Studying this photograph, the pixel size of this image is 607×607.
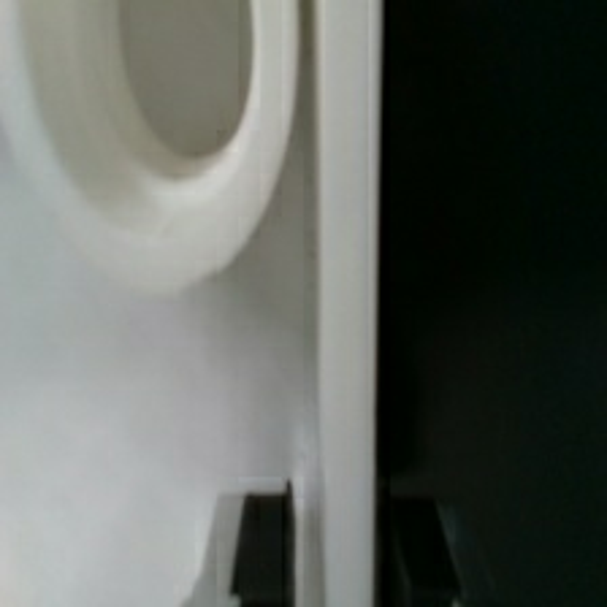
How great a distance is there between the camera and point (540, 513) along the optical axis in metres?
0.096

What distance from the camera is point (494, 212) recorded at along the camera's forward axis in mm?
82

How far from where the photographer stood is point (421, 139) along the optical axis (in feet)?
0.257

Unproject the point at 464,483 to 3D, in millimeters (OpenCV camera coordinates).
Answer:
(34, 22, 93)

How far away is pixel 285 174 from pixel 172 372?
3.1cm

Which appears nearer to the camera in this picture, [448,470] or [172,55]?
[172,55]

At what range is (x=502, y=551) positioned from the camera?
9.7 centimetres

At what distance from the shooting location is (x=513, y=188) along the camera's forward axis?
8.1cm

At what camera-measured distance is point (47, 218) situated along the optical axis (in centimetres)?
7.6

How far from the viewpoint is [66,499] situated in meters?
0.087

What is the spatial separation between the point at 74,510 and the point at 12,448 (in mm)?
14

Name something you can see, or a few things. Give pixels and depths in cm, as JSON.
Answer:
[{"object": "round corner socket", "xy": [150, 109], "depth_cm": 7.3}]

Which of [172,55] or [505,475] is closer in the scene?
[172,55]

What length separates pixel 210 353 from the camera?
0.082 metres

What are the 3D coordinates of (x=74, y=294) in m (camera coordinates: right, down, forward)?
(-0.043, 0.000, 0.079)

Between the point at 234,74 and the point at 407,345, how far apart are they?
0.145 feet
